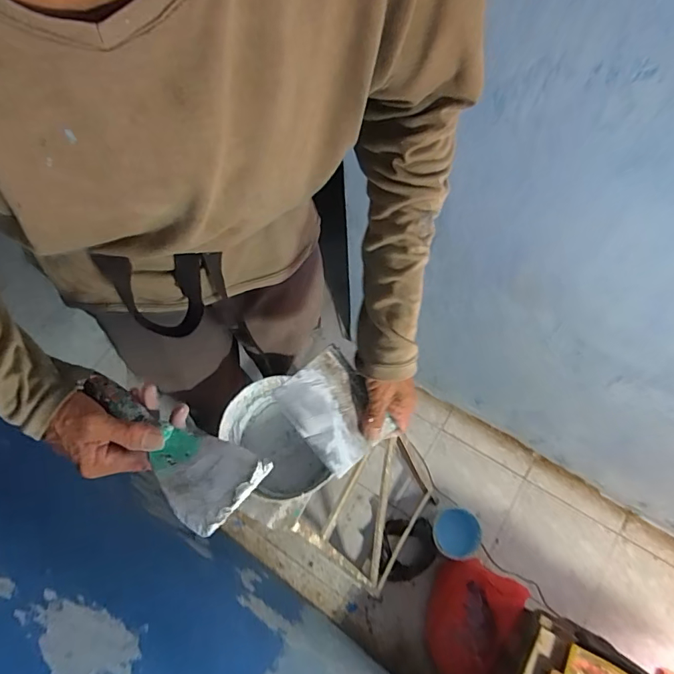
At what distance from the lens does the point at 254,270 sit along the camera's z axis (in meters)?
0.540

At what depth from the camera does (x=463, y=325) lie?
150.0 centimetres

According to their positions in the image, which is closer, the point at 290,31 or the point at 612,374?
the point at 290,31

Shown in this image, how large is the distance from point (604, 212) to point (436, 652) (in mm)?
1560

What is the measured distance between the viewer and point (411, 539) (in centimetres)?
174.7

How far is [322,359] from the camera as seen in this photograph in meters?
0.514

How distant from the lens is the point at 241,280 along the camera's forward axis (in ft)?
1.791

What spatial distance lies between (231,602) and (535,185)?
122.5cm

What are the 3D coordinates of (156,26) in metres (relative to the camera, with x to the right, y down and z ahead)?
(-0.083, -0.142, 0.208)

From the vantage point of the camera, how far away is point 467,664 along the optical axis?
4.903 feet

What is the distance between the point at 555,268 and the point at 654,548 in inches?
58.74

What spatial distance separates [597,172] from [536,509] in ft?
5.116

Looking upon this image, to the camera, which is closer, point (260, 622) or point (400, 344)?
point (400, 344)

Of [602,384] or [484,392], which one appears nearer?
[602,384]

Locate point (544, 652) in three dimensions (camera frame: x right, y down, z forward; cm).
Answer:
(46.6, 70.8, 101.8)

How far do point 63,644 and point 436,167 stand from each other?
0.684 metres

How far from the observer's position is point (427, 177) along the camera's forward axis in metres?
0.429

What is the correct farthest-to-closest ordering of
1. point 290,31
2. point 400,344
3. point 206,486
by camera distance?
1. point 400,344
2. point 206,486
3. point 290,31

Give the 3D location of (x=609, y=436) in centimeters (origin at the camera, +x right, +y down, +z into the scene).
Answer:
(96.2, 35.3, 160.1)

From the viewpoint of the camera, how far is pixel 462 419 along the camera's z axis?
2088mm

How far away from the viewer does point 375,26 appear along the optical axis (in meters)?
0.268

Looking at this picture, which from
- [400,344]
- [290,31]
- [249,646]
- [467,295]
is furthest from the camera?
[467,295]

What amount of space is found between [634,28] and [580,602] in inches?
74.23
